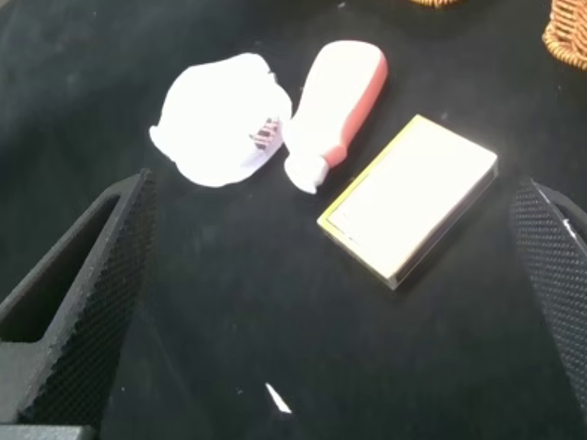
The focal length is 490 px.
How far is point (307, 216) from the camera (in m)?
0.328
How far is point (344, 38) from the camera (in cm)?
39.4
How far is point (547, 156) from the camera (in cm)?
28.2
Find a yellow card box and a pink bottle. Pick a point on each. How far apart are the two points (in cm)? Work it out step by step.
Yellow card box: pixel (428, 174), depth ≈ 28.9 cm
Pink bottle: pixel (349, 72), depth ≈ 33.7 cm
Difference in the image plane ≈ 8.6 cm
Depth difference = 33.7 − 28.9 = 4.8 cm
Straight-line distance = √(difference in the image plane² + depth difference²) = √(8.6² + 4.8²) = 9.8 cm
